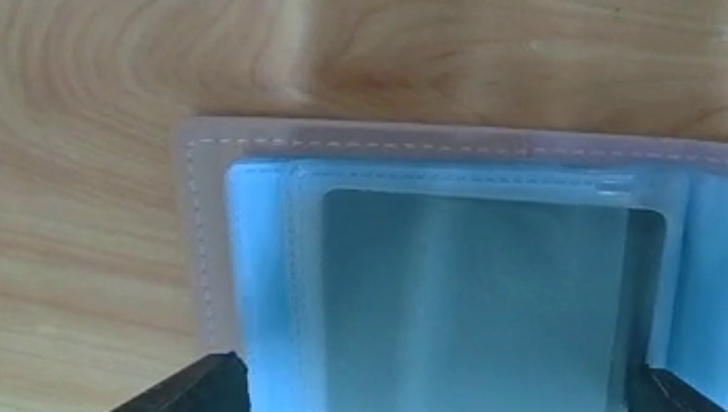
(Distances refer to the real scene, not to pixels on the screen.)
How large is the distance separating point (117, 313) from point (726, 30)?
11.8cm

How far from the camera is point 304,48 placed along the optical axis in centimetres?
14.5

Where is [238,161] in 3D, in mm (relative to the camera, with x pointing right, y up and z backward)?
(-20, 7, -155)

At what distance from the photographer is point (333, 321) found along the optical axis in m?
0.153

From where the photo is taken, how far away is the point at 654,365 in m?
0.145

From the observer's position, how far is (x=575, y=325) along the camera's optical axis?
0.143 metres

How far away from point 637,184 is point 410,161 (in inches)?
1.43

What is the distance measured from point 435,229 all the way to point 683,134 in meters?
0.042

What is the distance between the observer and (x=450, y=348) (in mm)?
149

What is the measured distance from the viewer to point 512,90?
0.460 ft

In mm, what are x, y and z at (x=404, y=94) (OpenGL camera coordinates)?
(7, 18, -144)

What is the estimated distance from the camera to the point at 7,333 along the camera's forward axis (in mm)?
181

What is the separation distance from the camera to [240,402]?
0.147 metres

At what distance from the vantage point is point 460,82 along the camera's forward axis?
5.58 inches

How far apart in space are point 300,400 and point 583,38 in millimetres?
80

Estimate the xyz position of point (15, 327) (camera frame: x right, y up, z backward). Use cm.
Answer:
(-6.7, -2.4, -18.0)

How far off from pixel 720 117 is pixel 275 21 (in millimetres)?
71
